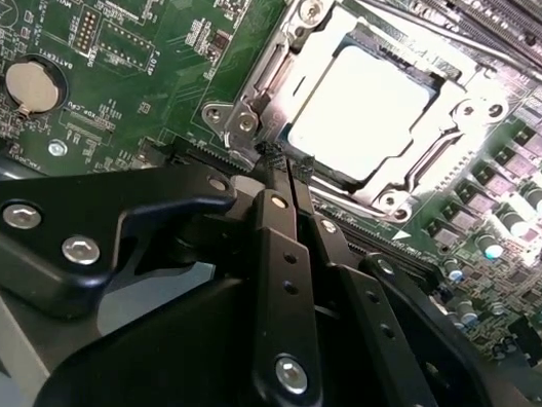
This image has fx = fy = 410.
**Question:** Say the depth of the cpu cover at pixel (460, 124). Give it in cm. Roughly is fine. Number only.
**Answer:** 16

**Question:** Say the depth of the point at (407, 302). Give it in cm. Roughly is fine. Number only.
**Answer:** 11

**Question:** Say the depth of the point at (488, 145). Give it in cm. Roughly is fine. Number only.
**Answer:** 17

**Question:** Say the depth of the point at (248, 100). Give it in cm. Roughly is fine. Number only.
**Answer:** 15

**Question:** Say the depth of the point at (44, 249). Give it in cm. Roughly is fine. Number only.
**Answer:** 7

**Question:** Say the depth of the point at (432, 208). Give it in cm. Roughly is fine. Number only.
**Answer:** 19

